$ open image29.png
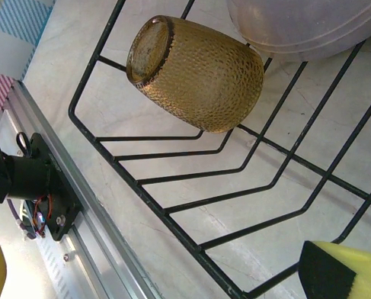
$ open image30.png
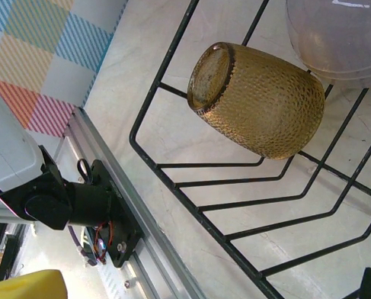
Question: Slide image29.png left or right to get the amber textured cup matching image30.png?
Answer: right

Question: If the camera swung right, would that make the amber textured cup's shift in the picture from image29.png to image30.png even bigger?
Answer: no

